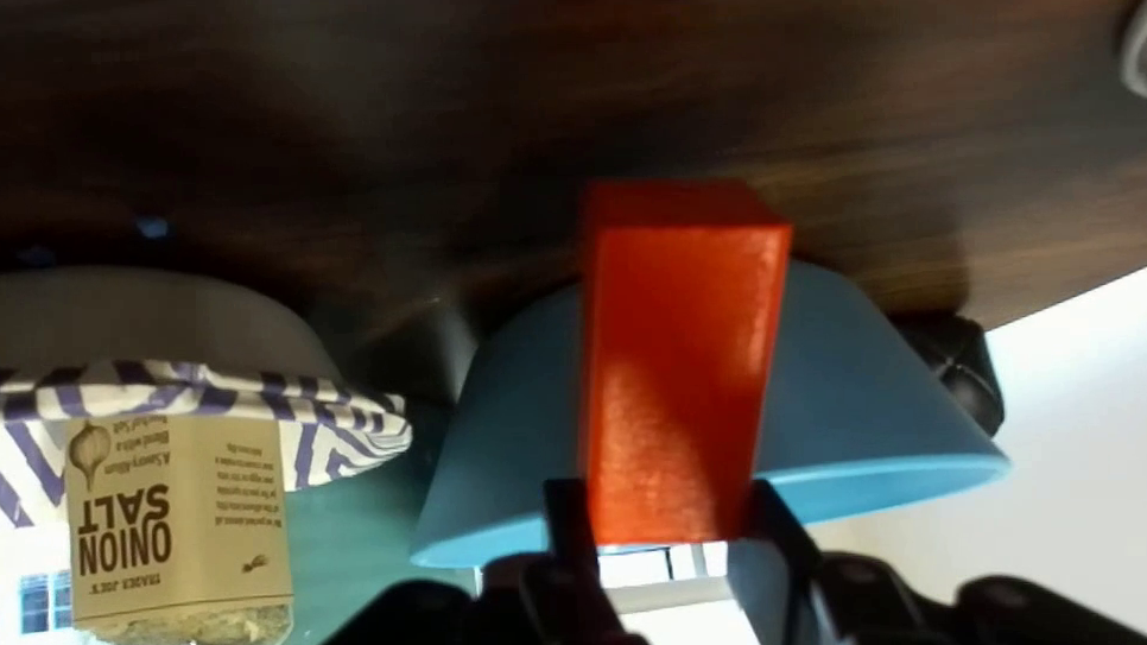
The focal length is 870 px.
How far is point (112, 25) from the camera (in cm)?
12.1
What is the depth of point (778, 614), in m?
0.14
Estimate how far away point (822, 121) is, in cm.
17.0
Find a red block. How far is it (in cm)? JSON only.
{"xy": [686, 242], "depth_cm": 14.0}
